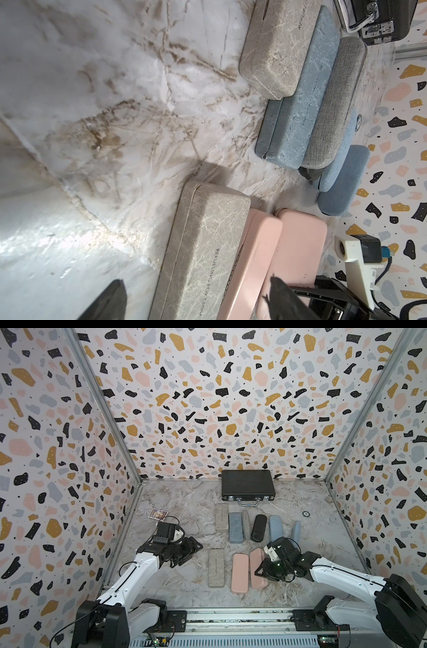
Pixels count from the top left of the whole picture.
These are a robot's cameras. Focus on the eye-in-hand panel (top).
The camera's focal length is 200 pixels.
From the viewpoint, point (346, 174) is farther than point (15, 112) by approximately 14 inches.
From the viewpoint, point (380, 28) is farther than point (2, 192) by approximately 11 inches.
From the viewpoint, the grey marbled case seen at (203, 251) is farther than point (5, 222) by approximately 3 inches.
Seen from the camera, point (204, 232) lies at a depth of 6 inches.
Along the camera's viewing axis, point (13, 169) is 4 inches out.
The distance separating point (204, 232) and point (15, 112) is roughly 5 inches.
